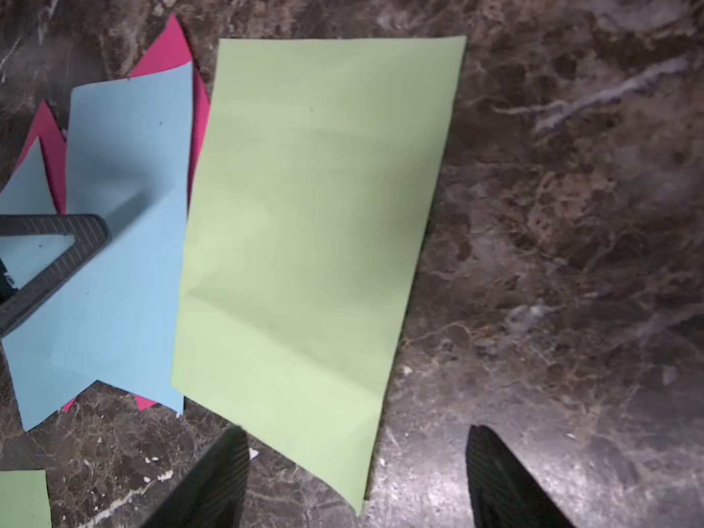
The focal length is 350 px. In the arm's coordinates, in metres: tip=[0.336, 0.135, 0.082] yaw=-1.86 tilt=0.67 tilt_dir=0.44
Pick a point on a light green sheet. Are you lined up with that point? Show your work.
Light green sheet: at (308, 244)
Going straight down, the gripper lands at: (427, 365)
Error right in the picture ≈ -0.063 m
Error up in the picture ≈ 0.050 m
Picture right, in the arm's axes = (cos(yaw), sin(yaw)) = (cos(-1.86), sin(-1.86)) = (-0.285, -0.958)
Picture up, in the arm's axes = (-sin(yaw), cos(yaw)) = (0.958, -0.285)
Move = error right · picture right + error up · picture up = -0.063 · (-0.285, -0.958) + 0.050 · (0.958, -0.285) = (0.066, 0.046) m
New position = tip + move = (0.336, 0.135) + (0.066, 0.046) = (0.402, 0.181) m
Length of the move = √(0.066² + 0.046²) = 0.080 m
Lined up (within 0.02 m)? 0.080 ≥ 0.02, so no
